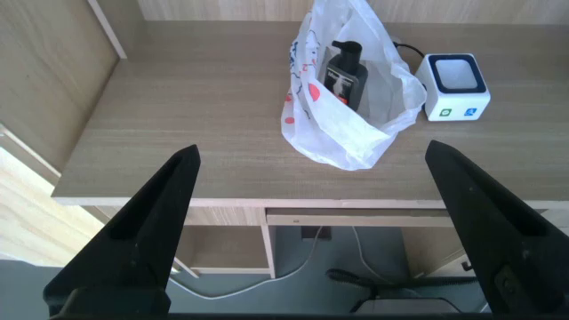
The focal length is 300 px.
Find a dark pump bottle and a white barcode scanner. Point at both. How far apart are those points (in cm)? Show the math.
Dark pump bottle: at (345, 76), depth ≈ 44.2 cm
White barcode scanner: at (455, 86), depth ≈ 48.4 cm
Offset in the image plane ≈ 19.0 cm
Depth offset = 48.4 - 44.2 = 4.2 cm
Total distance = √(offset in the image plane² + depth offset²) = √(19.0² + 4.2²) = 19.5 cm
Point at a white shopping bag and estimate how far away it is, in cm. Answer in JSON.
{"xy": [340, 128], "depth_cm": 40.8}
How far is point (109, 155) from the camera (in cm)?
47.0
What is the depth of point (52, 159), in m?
0.466
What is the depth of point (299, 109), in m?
0.456
